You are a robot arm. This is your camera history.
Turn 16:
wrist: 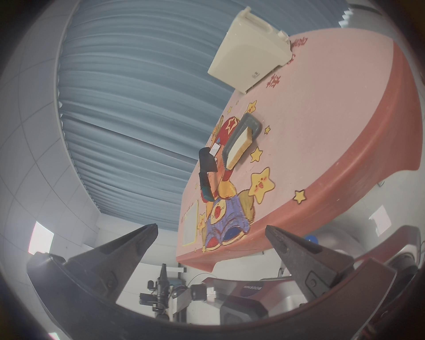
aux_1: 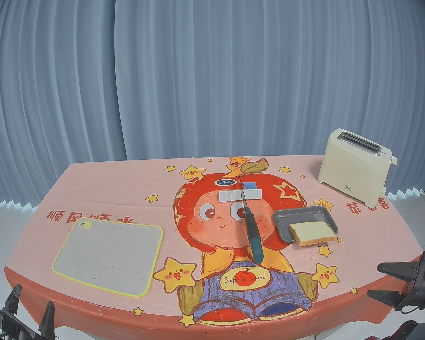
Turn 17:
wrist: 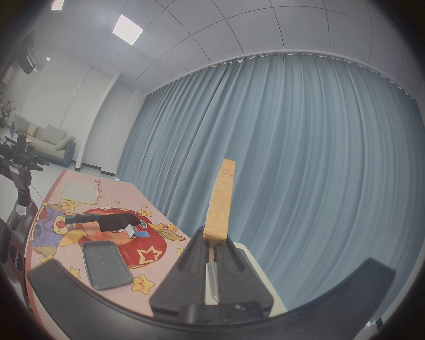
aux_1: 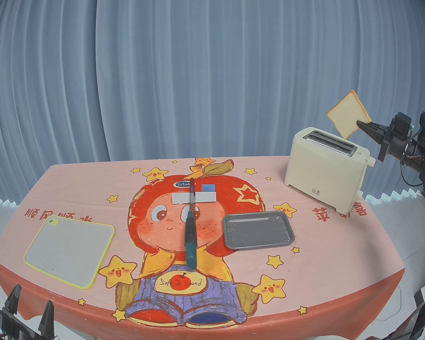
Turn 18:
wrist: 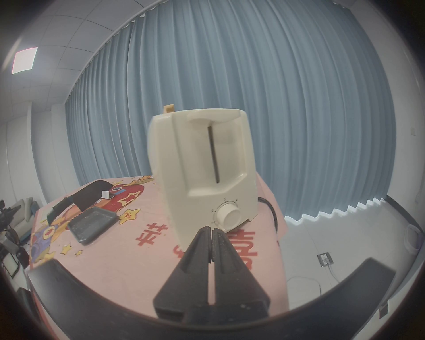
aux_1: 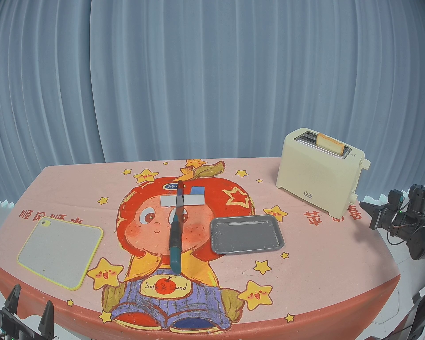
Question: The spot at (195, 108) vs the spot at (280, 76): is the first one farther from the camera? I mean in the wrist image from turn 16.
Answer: yep

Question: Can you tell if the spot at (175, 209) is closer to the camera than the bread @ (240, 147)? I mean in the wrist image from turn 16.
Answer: nope

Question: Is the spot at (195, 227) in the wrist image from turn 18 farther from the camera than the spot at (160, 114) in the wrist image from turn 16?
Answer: nope

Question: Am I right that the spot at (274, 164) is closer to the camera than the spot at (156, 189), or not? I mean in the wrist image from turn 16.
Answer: yep

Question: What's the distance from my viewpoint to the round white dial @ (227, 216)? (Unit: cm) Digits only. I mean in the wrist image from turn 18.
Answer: 11.9

